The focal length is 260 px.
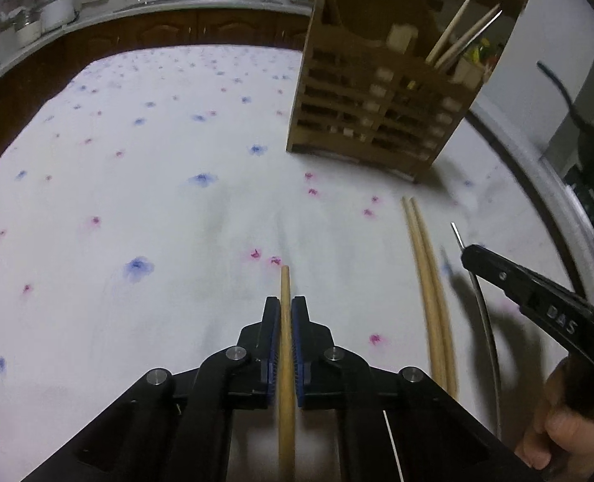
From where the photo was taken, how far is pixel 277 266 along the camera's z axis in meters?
0.155

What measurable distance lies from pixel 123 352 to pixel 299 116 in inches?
8.09

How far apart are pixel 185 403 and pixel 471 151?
0.473 metres

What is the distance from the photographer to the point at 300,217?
18.0cm

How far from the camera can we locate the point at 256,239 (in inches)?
6.38

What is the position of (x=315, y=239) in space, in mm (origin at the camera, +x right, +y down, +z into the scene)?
(12, -1, 173)

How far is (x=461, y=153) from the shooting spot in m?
0.321

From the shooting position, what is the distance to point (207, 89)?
262 millimetres

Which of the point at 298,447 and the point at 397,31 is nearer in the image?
the point at 298,447

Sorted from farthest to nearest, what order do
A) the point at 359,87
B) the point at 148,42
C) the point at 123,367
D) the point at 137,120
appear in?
the point at 148,42, the point at 137,120, the point at 359,87, the point at 123,367

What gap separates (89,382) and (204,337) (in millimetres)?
74

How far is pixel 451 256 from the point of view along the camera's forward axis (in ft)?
0.643

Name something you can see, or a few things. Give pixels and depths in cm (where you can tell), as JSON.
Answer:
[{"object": "dark pan", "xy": [587, 132]}, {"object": "single wooden chopstick", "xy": [285, 286], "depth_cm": 14.0}, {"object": "slatted wooden utensil holder", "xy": [374, 106], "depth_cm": 18.0}]

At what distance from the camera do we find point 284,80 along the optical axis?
31.4 cm

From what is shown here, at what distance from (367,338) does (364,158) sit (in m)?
0.160

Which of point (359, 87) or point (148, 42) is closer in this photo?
point (359, 87)

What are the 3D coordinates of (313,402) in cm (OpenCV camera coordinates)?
(0.5, 4.6, 6.4)

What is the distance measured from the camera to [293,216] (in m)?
0.179
